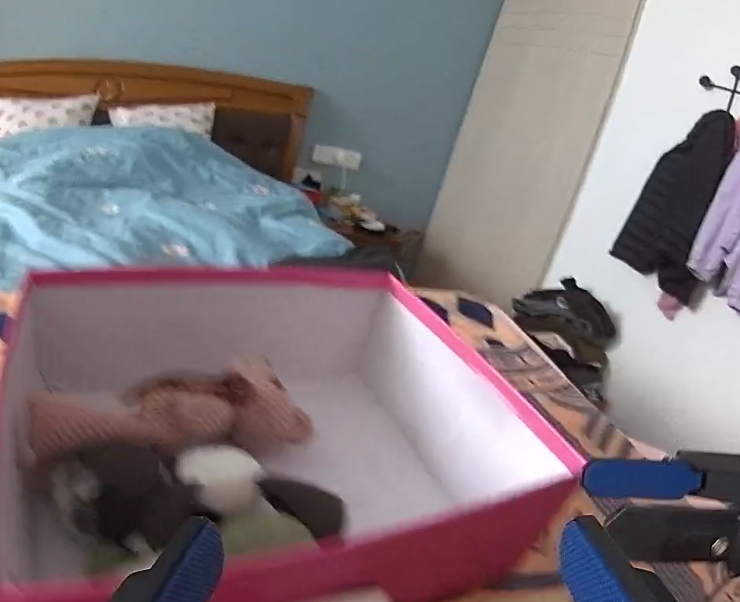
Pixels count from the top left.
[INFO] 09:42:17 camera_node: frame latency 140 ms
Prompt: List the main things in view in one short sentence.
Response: There is an open pink box with soft toys inside, a bed with pillows and a blue cover, a cluttered nightstand, hanging jackets and some blue-tipped gripper fingers.

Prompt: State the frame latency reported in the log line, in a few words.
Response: 140 ms

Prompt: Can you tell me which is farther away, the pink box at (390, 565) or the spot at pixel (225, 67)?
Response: The spot at pixel (225, 67)

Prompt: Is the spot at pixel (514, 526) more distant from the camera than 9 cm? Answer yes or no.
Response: Yes

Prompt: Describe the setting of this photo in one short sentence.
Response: It is a bedroom with a blue wall and a wooden-framed bed.

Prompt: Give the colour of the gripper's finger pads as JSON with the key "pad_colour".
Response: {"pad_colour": "blue"}

